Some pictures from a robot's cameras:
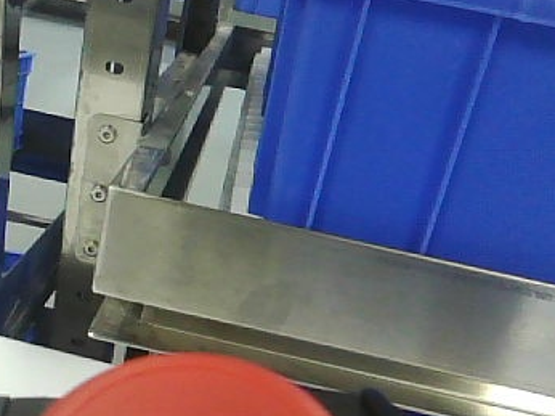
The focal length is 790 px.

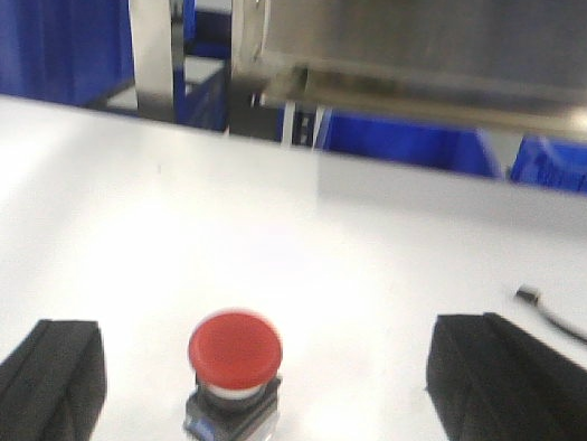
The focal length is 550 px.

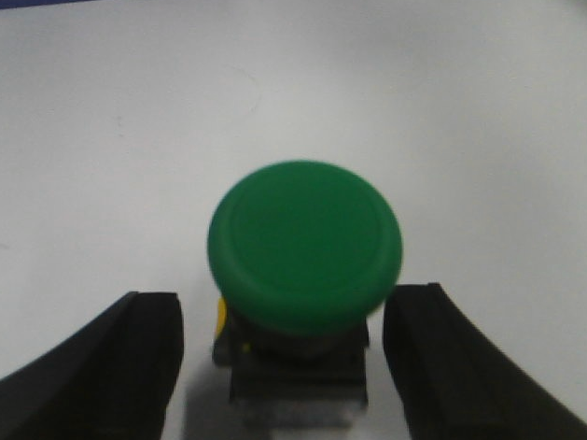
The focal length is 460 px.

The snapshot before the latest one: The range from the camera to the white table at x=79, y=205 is 394 millimeters.
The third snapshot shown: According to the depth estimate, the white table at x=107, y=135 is 210 millimeters from the camera.
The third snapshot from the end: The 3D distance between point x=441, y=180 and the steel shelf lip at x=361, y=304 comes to 84 millimeters.
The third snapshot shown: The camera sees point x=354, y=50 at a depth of 262 millimeters.
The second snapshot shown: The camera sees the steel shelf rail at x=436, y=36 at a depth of 346 millimeters.
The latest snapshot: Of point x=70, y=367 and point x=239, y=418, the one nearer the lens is point x=70, y=367.
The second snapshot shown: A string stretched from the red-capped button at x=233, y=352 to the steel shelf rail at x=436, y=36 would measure 243 millimeters.
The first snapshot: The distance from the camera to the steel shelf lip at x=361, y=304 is 471 millimeters.
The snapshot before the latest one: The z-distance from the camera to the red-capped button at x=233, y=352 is 204 millimeters.
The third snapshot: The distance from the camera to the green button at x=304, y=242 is 89 millimeters.
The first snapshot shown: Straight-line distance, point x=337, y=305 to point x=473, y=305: 77 millimeters.
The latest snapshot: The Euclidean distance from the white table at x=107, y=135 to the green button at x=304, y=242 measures 156 millimeters.
